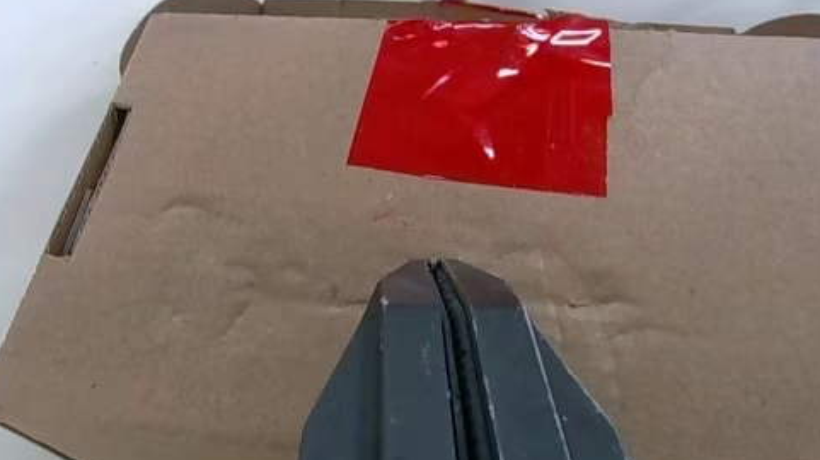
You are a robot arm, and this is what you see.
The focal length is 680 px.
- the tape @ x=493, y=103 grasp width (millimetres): 44
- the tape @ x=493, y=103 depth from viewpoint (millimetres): 120
